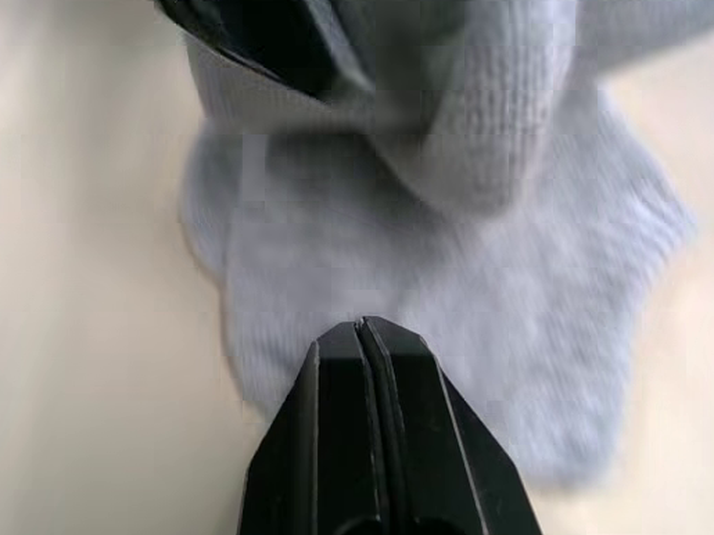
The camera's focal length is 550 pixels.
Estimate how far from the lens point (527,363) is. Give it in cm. The depth is 10 cm.
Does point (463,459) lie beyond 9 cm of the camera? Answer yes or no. No
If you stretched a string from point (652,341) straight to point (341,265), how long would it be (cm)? They're about 6 cm apart.
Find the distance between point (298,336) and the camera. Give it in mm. Estimated at 98 mm.
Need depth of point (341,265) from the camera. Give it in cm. Point (341,265) sits about 10 cm away.
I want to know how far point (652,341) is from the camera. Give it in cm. Looks like 10 cm.
